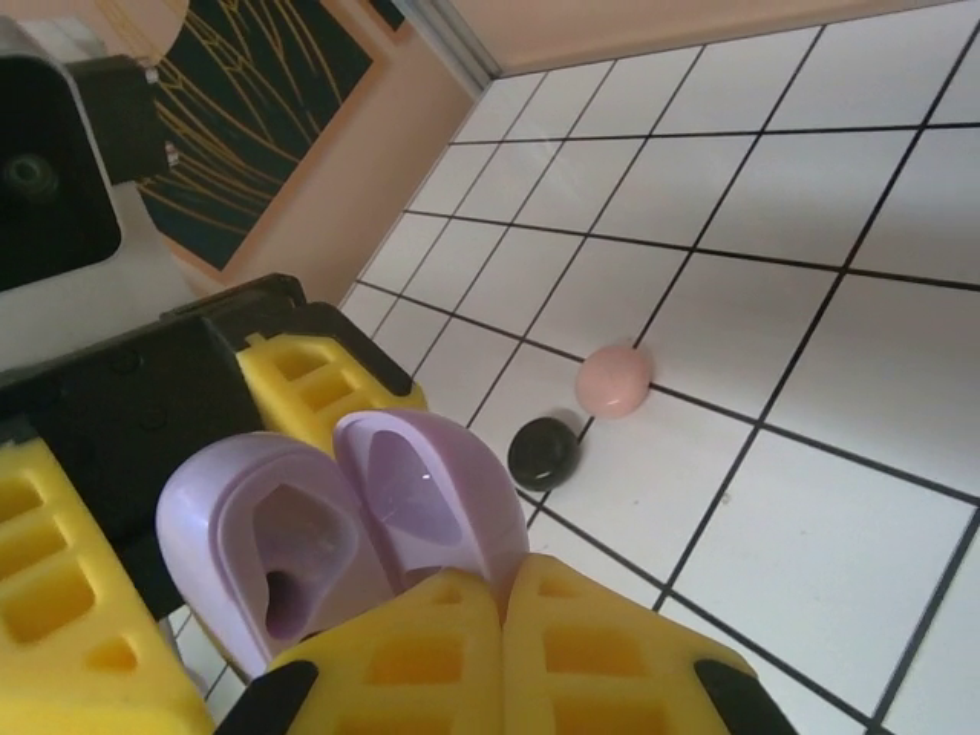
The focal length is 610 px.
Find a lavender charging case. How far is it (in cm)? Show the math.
Pixel: (291, 536)
Endpoints: (173, 577), (508, 479)
Span in the image = sqrt((508 - 173)^2 + (577 - 479)^2) = 349 px
Actual span ≈ 4.9 cm
Depth = focal length * actual span / span in the image = 610 * 4.9 / 349 = 8.6 cm
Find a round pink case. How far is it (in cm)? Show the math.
Pixel: (614, 380)
Endpoints: (574, 382), (653, 382)
Span in the image = 653 - 574 = 79 px
Actual span ≈ 4.9 cm
Depth = focal length * actual span / span in the image = 610 * 4.9 / 79 = 37.8 cm
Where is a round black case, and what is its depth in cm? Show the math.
Pixel: (544, 452)
Endpoints: (525, 489), (560, 420)
Span in the image = sqrt((560 - 525)^2 + (489 - 420)^2) = 77 px
Actual span ≈ 4.8 cm
Depth = focal length * actual span / span in the image = 610 * 4.8 / 77 = 38.0 cm
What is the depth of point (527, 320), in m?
0.480
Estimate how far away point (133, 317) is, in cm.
13.9
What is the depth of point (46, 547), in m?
0.093
